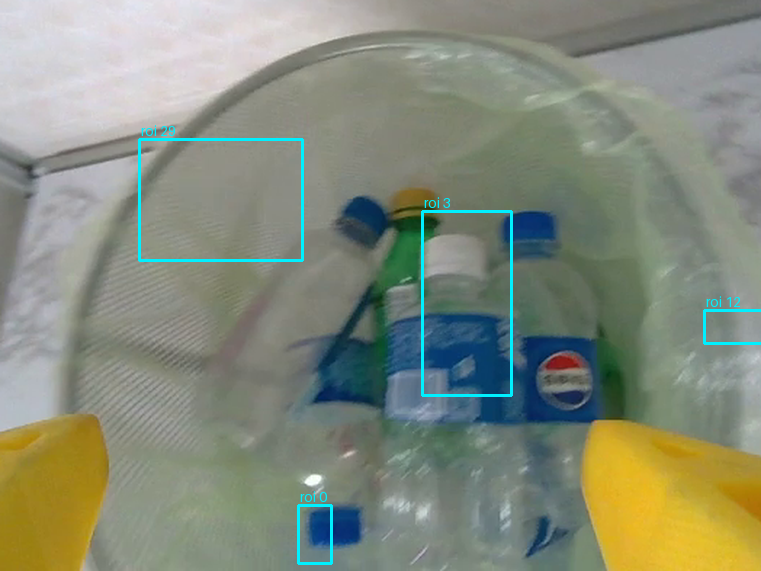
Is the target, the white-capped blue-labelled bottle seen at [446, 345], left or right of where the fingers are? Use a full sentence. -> The white-capped blue-labelled bottle seen at [446, 345] is positioned to the gripper's right.
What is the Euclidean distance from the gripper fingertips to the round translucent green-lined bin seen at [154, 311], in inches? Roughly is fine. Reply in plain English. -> Straight-line range from the fingertips to the round translucent green-lined bin seen at [154, 311]: 9 inches.
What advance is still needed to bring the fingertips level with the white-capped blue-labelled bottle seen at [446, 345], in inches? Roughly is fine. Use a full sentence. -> The white-capped blue-labelled bottle seen at [446, 345] lies ahead of the gripper tips, along the gripper axis, by 5 inches.
